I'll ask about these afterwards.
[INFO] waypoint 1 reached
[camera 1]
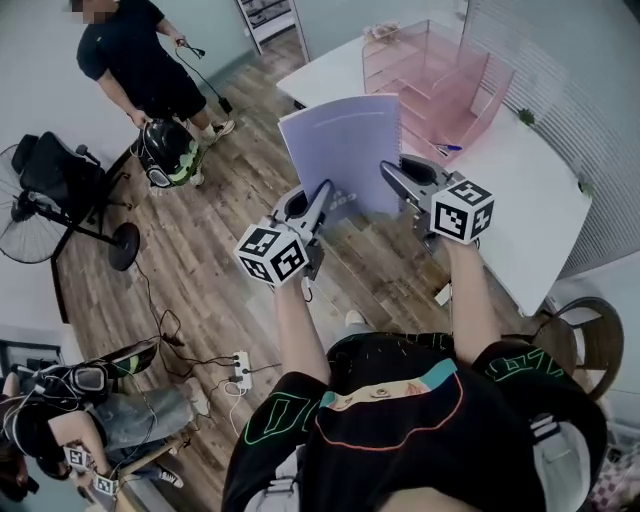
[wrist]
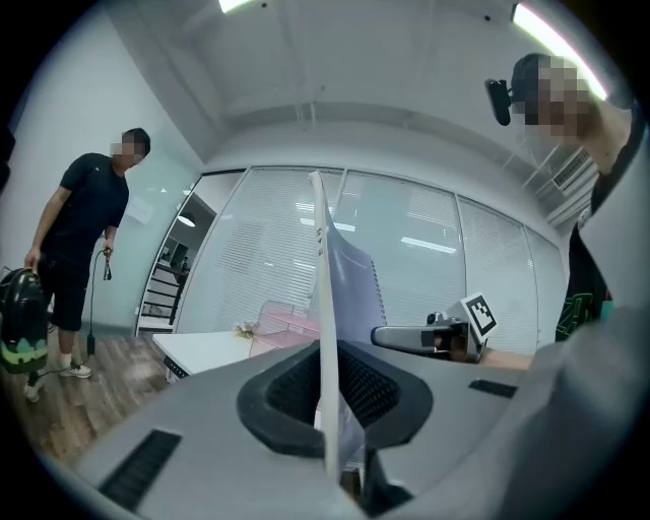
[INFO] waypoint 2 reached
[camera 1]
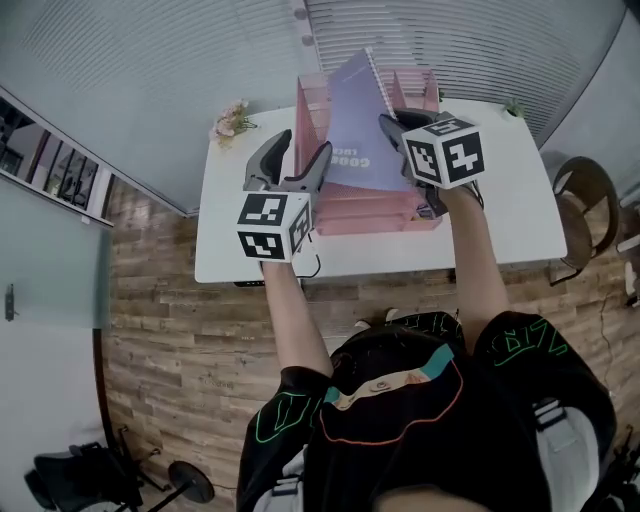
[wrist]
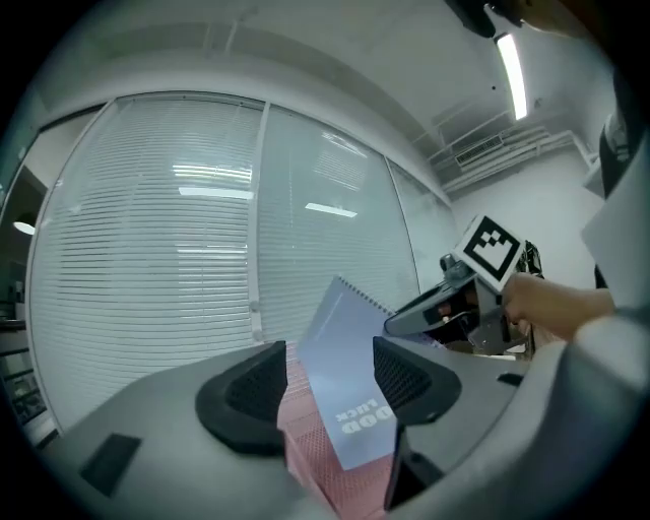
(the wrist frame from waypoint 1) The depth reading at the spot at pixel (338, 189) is 1212 mm.
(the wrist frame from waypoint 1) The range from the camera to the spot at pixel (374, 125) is 1519 mm.
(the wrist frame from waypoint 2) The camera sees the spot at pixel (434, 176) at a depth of 2035 mm.
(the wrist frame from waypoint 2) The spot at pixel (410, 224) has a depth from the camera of 1141 mm.
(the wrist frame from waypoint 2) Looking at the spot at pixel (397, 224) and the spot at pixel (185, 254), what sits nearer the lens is the spot at pixel (185, 254).
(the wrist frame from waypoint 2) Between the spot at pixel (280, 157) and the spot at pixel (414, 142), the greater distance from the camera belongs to the spot at pixel (414, 142).
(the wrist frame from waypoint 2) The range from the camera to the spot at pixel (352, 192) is 854 mm.
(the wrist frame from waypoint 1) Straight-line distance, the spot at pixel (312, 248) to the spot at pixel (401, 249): 621 mm.
